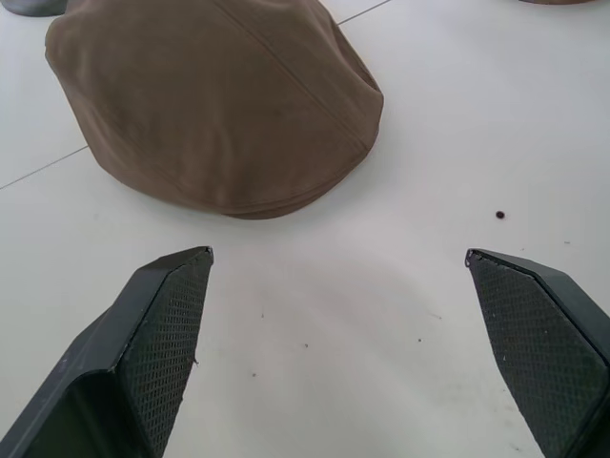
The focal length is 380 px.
The cap @ (x=214, y=100) is how far from the camera? In cm, please. Leave out the unit.

21.8

Determine the distance from the cap @ (x=214, y=100) to point (x=385, y=93). In cm, please. Leave out the unit.

13.5

Give the range difference of point (x=306, y=334) relative to point (x=526, y=290). In cm, please. Leave out the unit.

10.9

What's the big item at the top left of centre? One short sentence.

It's a flat cap.

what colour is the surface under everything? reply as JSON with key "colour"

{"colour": "white"}

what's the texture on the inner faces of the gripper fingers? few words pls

fine grid of small bumps

